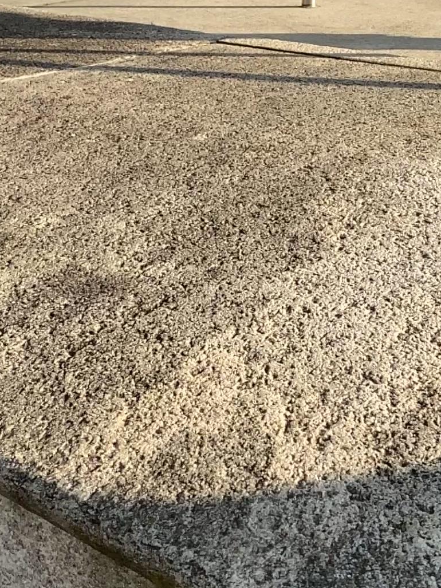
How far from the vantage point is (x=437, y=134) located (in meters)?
1.31

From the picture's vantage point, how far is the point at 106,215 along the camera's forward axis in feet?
3.46

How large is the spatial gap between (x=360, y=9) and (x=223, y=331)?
2036 mm

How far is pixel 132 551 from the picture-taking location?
0.58m

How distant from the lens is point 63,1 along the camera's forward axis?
2786 millimetres

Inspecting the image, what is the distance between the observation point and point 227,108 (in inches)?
57.6

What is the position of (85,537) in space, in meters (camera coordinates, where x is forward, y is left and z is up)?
(0.62, 0.09, -0.16)

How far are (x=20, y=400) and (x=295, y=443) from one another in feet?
0.73

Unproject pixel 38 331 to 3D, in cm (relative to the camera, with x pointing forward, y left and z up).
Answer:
(82, 16, -3)

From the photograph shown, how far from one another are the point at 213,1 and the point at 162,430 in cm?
234

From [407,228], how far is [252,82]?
0.74m

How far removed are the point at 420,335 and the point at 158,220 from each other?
1.23ft

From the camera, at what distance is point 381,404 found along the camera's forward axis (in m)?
0.69

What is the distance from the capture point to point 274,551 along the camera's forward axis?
22.1 inches

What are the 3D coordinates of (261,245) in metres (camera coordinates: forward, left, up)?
(0.96, -0.04, 0.05)

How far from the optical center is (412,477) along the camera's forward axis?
0.61 meters

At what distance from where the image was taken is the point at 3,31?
219cm
